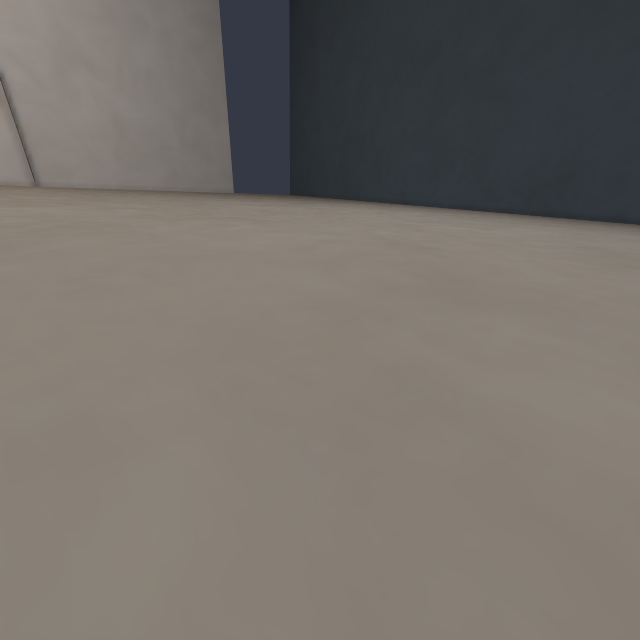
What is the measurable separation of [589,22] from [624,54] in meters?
0.262

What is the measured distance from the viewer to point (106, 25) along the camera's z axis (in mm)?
2997

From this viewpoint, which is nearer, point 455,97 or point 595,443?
point 595,443

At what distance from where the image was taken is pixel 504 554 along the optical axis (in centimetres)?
7.8

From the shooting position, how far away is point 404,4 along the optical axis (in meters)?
2.281

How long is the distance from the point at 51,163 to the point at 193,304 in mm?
4493

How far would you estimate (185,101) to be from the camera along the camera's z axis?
11.601ft

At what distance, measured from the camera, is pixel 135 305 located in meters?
0.226

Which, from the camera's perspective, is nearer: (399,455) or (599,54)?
(399,455)

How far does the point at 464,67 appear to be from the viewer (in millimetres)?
1959

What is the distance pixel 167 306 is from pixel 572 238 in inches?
38.32

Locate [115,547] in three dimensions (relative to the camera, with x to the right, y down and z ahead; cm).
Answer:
(-5.5, 6.1, 7.6)

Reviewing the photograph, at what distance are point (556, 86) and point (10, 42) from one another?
4.663 meters

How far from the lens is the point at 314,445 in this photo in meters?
0.109

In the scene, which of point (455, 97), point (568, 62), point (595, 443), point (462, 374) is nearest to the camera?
point (595, 443)

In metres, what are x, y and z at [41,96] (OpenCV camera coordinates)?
(-2.906, -2.332, 2.969)

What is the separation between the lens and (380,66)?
2.600 m

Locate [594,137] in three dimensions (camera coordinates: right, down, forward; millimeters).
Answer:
(1407, -935, 1459)

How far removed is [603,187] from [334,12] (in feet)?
10.788

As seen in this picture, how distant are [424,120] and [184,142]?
9.927ft

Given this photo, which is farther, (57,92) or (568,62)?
(57,92)

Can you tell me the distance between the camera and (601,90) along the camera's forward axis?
1.409 metres

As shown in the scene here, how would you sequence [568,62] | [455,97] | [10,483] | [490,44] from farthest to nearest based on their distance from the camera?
[455,97], [490,44], [568,62], [10,483]
